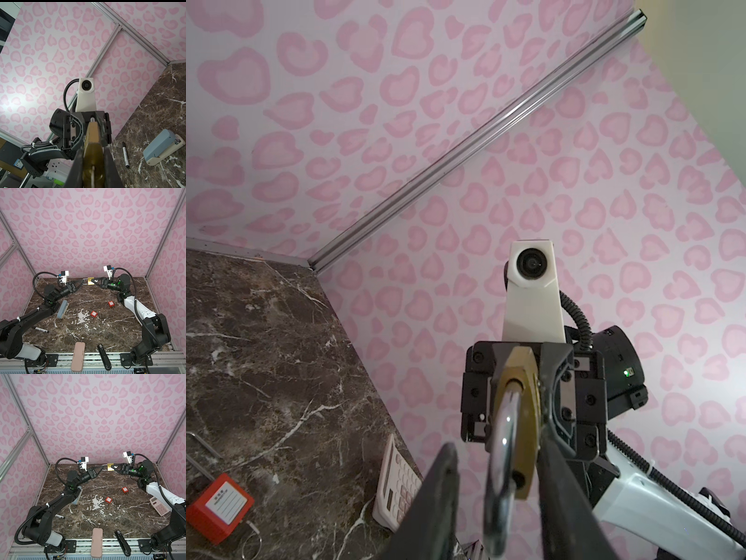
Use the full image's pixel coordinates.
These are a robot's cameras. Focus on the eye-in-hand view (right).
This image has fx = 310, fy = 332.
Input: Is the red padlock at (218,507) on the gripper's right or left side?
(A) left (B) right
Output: A
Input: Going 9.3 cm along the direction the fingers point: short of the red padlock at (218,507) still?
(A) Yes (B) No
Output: A
